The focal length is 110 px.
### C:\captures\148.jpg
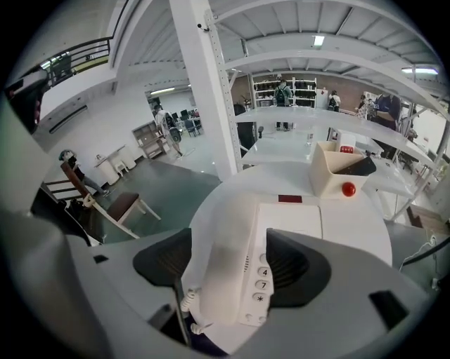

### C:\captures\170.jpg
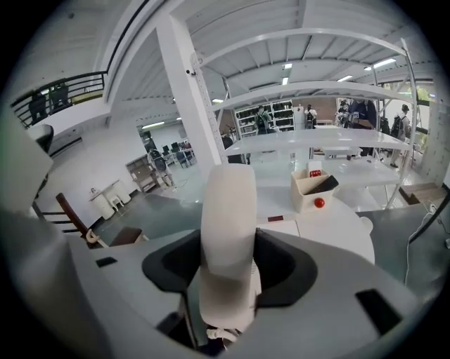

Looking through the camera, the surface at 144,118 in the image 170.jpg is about 355.3 cm away.
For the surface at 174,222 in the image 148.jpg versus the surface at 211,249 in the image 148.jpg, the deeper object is the surface at 174,222 in the image 148.jpg.
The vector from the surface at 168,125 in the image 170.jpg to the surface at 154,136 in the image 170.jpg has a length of 111.6 cm.
